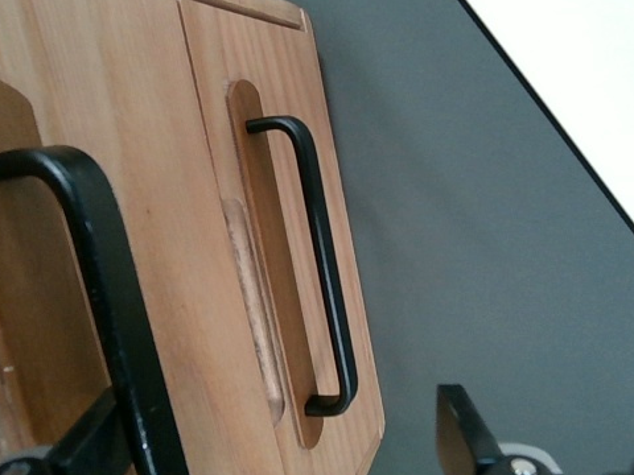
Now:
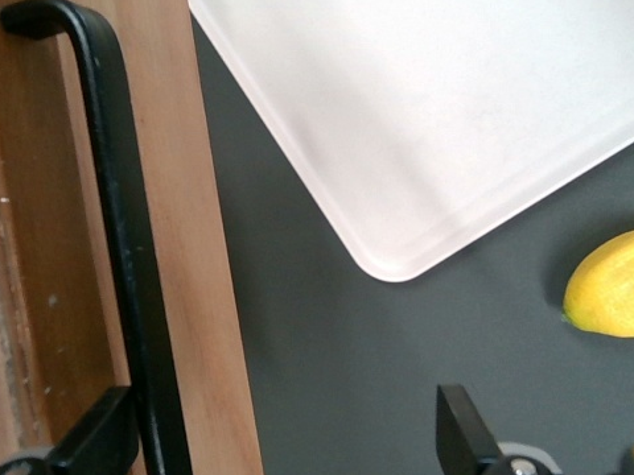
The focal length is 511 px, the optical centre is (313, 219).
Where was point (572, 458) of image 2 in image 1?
out of view
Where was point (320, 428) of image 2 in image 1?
[583, 447]
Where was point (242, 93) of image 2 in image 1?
[495, 53]
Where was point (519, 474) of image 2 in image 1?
on the gripper
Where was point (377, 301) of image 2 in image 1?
out of view
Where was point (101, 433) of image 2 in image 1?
on the gripper
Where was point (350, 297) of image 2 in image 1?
out of view
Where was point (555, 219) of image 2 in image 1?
out of view
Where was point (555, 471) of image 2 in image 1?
on the gripper
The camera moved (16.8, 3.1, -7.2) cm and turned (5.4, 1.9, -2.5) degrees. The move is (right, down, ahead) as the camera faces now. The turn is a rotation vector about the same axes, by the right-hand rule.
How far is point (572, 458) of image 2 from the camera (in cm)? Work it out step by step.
In image 1: out of view, so can't triangulate
Depth ≈ 35.2 cm
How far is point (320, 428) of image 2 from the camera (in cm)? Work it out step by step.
In image 1: (583, 447)
Lens distortion: small
With the camera's turn undone = (583, 447) rotated by (-5.4, -1.9, 2.5) degrees = (563, 515)
Disparity in x = 563 − 320 = 243 px
Pixels from centre = 563 − 313 = 250 px
Depth = (focal length × move right − pixels from centre × move ahead) ÷ disparity = (511 × 16.8 − 250 × (-7.2)) ÷ 243 = (8584.8 − (-1800)) ÷ 243 = 10384.8 ÷ 243 = 42.7 cm
